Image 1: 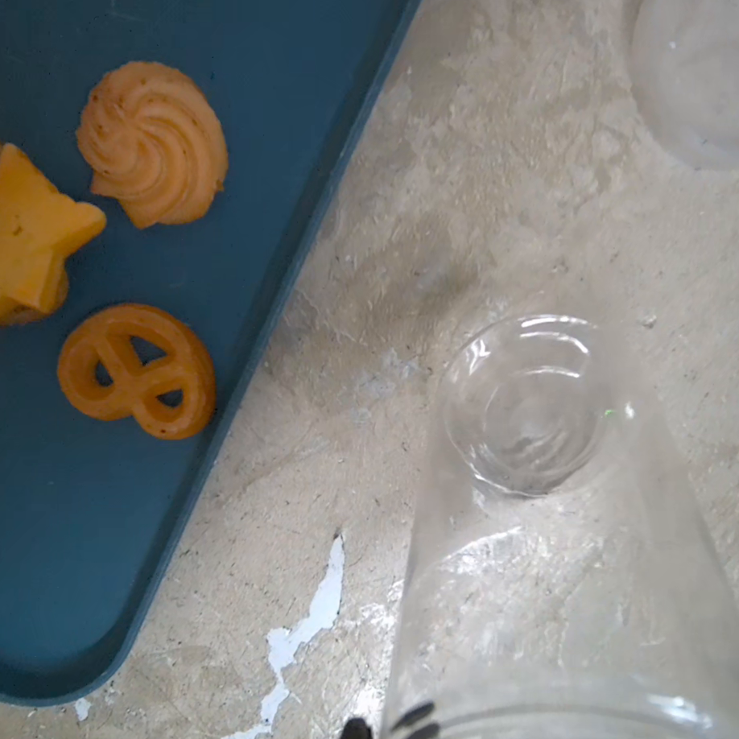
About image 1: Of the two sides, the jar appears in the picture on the right.
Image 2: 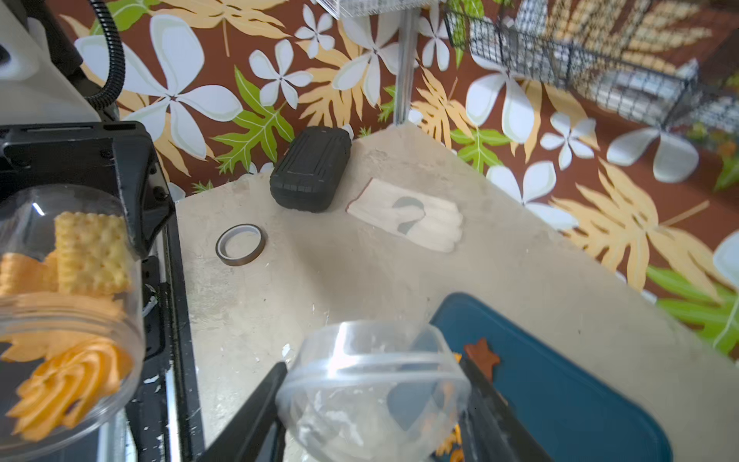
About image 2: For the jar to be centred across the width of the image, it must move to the right.
